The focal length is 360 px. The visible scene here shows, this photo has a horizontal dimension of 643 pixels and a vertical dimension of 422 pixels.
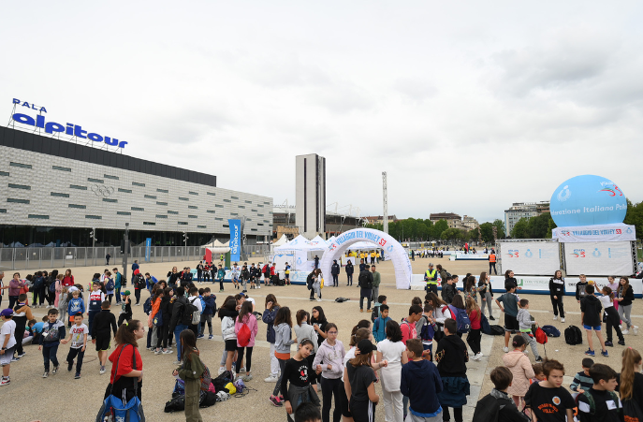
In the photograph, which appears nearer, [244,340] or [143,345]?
[244,340]

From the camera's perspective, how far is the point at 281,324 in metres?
6.32

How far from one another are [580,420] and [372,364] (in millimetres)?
2325

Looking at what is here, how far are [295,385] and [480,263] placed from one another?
39.2 metres

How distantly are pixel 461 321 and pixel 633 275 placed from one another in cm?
1909

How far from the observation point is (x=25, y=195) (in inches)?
1983

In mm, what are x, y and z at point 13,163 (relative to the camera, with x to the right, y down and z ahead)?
(-42205, -6524, 49084)

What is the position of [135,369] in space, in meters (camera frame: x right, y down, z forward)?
(-2.38, 2.02, 4.63)

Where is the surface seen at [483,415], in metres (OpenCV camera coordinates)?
(1.61, 2.04, 3.63)

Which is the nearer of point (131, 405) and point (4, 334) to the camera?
point (131, 405)

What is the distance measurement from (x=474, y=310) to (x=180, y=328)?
6.75m

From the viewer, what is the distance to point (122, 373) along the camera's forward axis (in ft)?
14.7

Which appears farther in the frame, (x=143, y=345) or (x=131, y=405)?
(x=143, y=345)

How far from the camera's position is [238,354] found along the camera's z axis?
747 cm

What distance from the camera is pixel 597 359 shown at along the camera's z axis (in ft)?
26.6

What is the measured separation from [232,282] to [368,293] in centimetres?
1387

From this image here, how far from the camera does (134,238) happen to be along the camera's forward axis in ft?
221

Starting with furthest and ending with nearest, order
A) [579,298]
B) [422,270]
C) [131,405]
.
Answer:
[422,270] > [579,298] > [131,405]

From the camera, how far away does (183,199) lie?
75695 millimetres

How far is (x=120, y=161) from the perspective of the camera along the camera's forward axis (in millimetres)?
64609

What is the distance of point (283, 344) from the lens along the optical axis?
6.28 m

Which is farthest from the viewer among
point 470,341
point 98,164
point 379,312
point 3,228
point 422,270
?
point 98,164

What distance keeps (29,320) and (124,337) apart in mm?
6916
